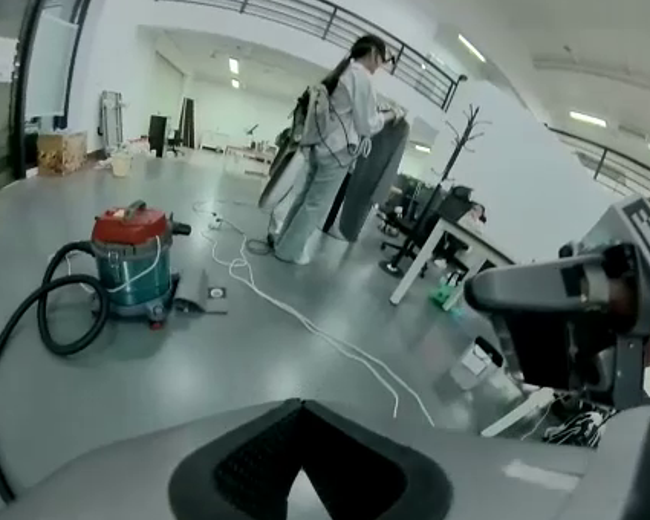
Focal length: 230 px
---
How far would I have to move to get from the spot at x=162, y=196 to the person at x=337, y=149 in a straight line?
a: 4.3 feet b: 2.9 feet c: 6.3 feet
c
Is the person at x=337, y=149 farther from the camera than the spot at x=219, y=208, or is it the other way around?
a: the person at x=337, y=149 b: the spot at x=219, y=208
b
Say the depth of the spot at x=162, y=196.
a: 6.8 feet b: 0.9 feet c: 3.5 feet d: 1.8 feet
a
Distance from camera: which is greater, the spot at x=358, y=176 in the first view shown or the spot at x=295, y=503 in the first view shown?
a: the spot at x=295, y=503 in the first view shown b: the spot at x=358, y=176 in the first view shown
b
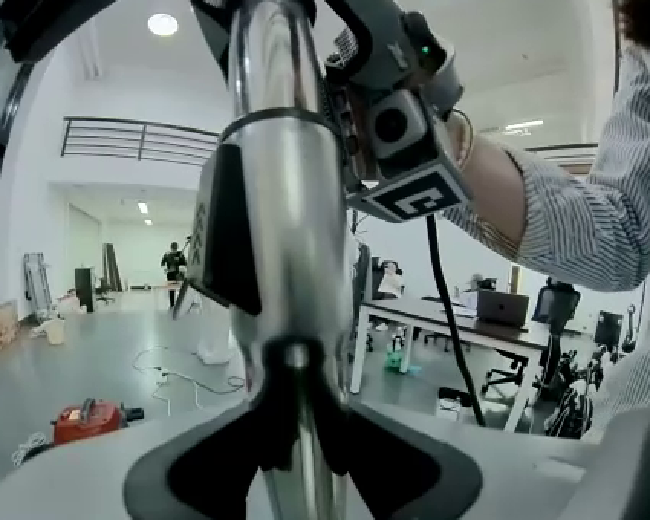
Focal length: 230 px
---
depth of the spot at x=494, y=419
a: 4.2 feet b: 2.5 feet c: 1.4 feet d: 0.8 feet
a
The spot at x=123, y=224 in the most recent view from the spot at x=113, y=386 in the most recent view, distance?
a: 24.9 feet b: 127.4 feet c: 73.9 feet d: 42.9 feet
a
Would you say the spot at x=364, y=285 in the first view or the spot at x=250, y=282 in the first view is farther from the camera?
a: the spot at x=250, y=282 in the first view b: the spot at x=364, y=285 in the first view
b
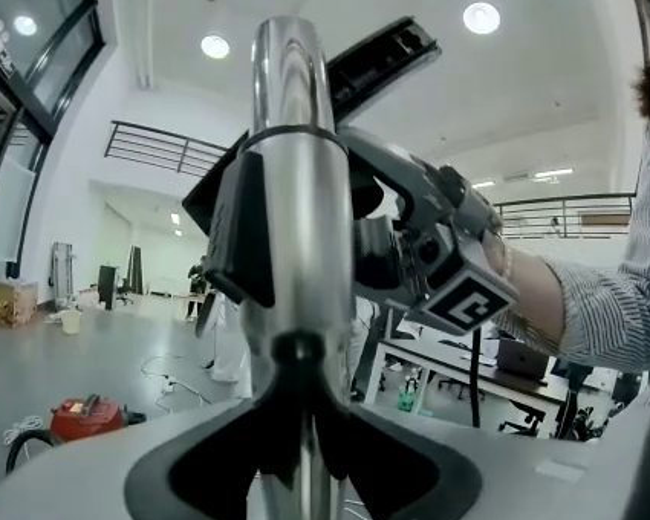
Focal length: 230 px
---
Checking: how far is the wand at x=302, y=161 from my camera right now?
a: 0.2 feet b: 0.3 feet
b
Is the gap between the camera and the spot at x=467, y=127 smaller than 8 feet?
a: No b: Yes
a
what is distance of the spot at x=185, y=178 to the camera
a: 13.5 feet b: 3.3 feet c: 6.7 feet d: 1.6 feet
a
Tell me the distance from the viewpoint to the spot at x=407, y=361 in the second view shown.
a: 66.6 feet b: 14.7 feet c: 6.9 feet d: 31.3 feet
c
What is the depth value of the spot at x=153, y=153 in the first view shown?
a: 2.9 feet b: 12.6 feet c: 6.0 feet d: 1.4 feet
b
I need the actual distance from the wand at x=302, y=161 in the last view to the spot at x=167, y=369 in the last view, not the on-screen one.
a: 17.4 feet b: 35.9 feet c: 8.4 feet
c
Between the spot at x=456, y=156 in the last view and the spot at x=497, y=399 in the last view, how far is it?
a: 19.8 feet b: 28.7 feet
a
